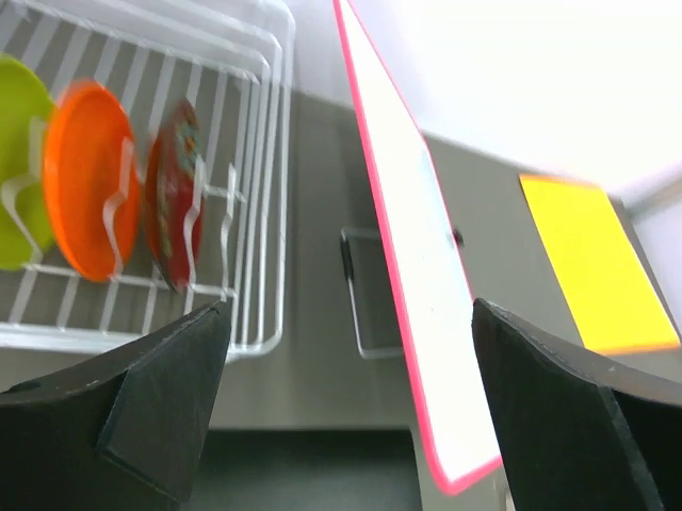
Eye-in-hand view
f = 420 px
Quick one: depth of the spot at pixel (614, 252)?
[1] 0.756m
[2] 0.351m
[1] 0.756m
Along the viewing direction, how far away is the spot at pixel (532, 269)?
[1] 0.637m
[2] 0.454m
[1] 0.637m
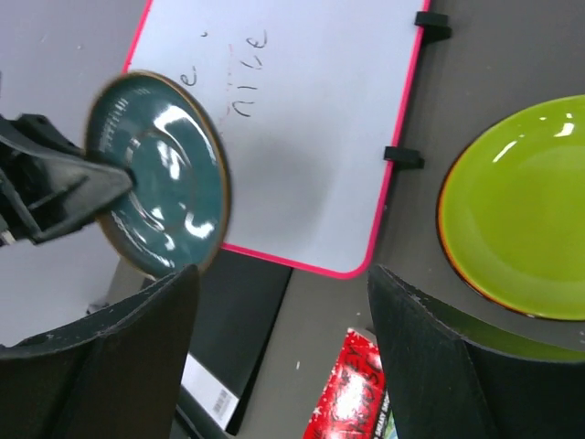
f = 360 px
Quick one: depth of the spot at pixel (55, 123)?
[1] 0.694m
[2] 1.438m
[1] 0.694m
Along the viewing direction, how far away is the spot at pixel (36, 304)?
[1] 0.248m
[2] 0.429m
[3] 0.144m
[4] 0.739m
[4] 0.739m
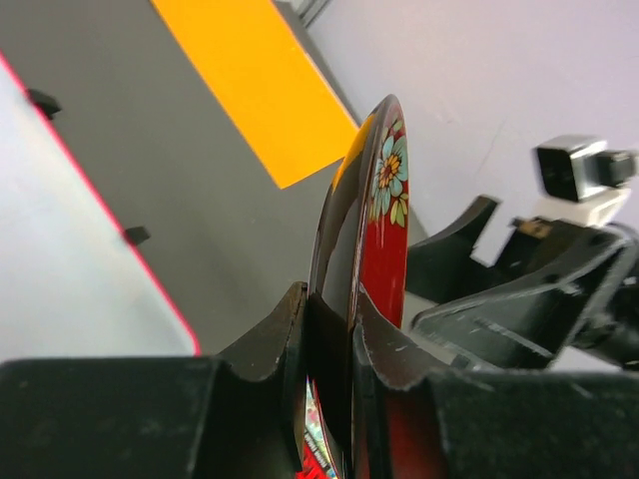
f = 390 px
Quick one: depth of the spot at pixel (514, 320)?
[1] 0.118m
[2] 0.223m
[2] 0.223m
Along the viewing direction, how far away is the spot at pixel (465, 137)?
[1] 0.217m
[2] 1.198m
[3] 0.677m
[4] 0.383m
[3] 0.677m
